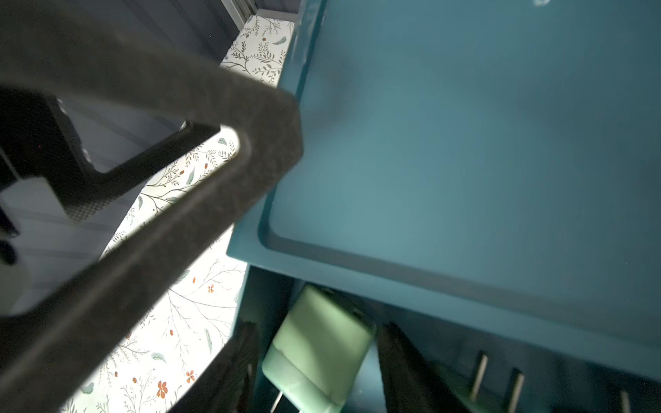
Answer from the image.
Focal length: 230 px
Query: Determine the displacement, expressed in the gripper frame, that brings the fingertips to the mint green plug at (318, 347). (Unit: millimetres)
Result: left 2mm / down 12mm / forward 3mm
